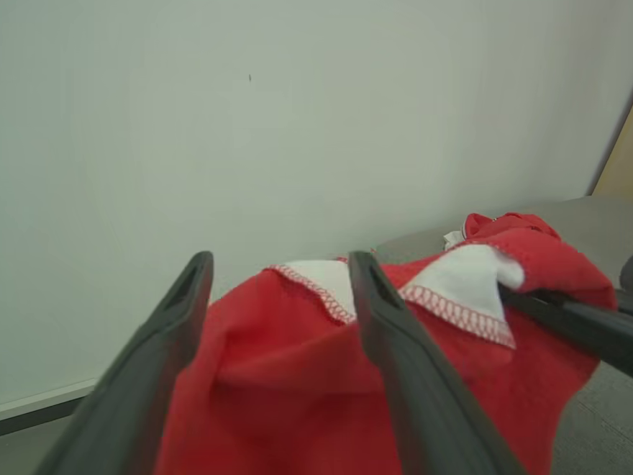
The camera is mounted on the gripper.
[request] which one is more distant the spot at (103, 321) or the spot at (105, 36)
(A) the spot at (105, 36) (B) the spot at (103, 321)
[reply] (B)
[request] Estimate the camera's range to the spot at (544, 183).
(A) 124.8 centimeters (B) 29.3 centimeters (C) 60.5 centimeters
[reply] (A)
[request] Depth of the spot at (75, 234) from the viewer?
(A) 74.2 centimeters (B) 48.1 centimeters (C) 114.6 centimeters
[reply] (B)
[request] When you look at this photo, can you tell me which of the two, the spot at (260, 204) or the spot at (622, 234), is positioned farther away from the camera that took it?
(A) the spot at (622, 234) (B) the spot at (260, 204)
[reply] (A)
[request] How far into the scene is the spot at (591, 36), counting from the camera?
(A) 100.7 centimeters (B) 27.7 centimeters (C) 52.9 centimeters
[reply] (A)
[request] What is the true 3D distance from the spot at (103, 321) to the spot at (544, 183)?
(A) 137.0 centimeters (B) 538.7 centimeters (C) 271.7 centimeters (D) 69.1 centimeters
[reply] (A)
